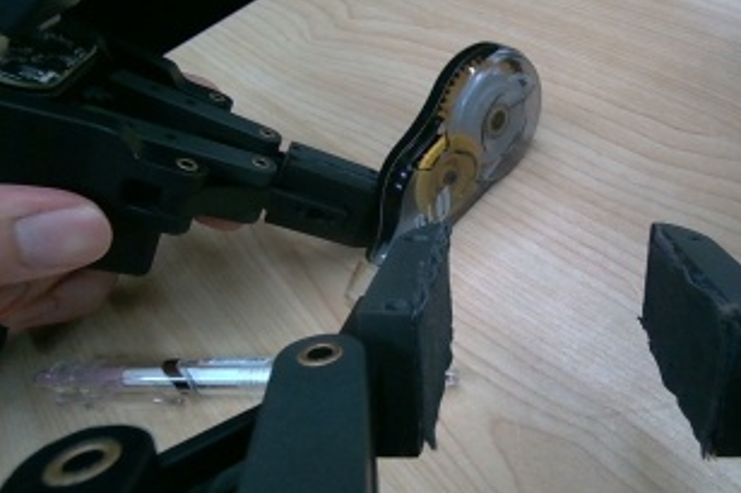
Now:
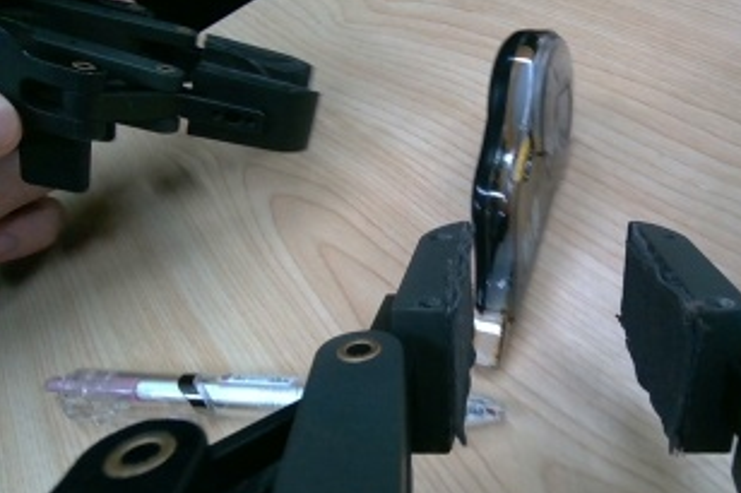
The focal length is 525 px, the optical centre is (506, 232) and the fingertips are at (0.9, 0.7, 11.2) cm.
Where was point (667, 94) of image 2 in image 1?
[605, 101]
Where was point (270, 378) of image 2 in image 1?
[248, 359]
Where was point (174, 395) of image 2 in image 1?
[159, 378]
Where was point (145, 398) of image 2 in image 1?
[131, 383]
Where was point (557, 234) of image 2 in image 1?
[505, 225]
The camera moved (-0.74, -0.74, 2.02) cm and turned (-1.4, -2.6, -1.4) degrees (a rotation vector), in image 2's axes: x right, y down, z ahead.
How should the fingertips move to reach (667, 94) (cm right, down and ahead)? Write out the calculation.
In image 1: (605, 101)
Lens distortion: small
Corrected for the turn = (605, 101) rotated by (1.4, 2.6, 1.4) degrees = (634, 89)
Disparity in x = 634 − 667 = -33 px
Pixels from centre = 634 − 506 = 128 px
Depth = (focal length × move right − pixels from centre × move ahead) ÷ disparity = (525 × (-0.74) − 128 × 2.02) ÷ (-33) = (-388.5 − 258.56) ÷ (-33) = -647.06 ÷ (-33) = 19.6 cm
Right of the camera = (x − centre x) × depth ÷ focal length = (667 − 506) × 19.6 ÷ 525 = 6.0 cm
Down from the camera = (y − centre y) × depth ÷ focal length = (94 − 232) × 19.6 ÷ 525 = -5.2 cm
From the fingertips = (right, down, depth) − fingertips = (6.0, -5.2, 19.6) − (0.9, 0.7, 11.2) = (5.1, -5.9, 8.4) cm
Would the fingertips close on that exact spot? no
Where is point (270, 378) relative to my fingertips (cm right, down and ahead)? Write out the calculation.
In image 1: (248, 359)
Lens distortion: small
Corrected for the turn = (248, 359) rotated by (1.4, 2.6, 1.4) degrees = (275, 337)
Disparity in y = 337 − 378 = -41 px
Pixels from centre = 337 − 232 = 105 px
Depth = (focal length × move down − pixels from centre × move ahead) ÷ disparity = (525 × (-0.74) − 105 × 2.02) ÷ (-41) = (-388.5 − 212.1) ÷ (-41) = -600.6 ÷ (-41) = 14.6 cm
Right of the camera = (x − centre x) × depth ÷ focal length = (270 − 506) × 14.6 ÷ 525 = -6.6 cm
Down from the camera = (y − centre y) × depth ÷ focal length = (378 − 232) × 14.6 ÷ 525 = 4.1 cm
From the fingertips = (right, down, depth) − fingertips = (-6.6, 4.1, 14.6) − (0.9, 0.7, 11.2) = (-7.5, 3.4, 3.4) cm
Would the fingertips close on that exact spot? no
